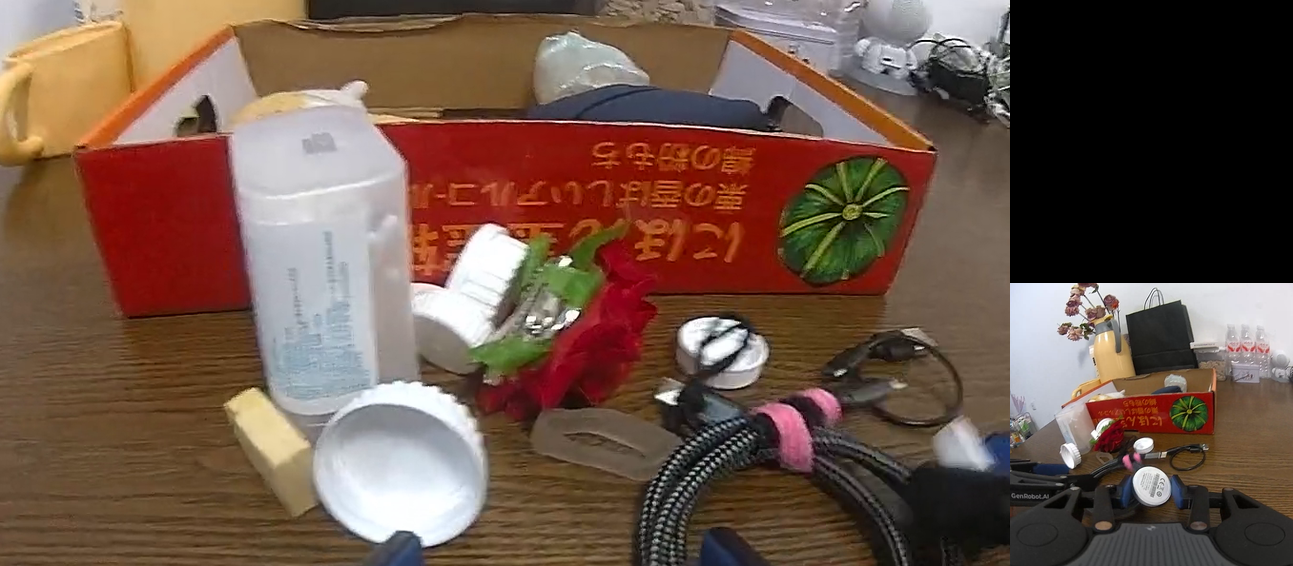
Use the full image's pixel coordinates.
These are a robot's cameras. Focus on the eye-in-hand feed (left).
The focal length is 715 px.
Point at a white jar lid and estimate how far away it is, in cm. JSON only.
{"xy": [400, 471], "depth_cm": 16.5}
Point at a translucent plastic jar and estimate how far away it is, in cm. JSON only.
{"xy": [324, 272], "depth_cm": 15.7}
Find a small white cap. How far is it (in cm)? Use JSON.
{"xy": [720, 343], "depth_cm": 23.5}
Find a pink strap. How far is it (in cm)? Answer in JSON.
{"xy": [792, 428], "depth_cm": 19.3}
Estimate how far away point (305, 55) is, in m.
0.39
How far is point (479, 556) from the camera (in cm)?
17.3
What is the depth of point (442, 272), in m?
0.25
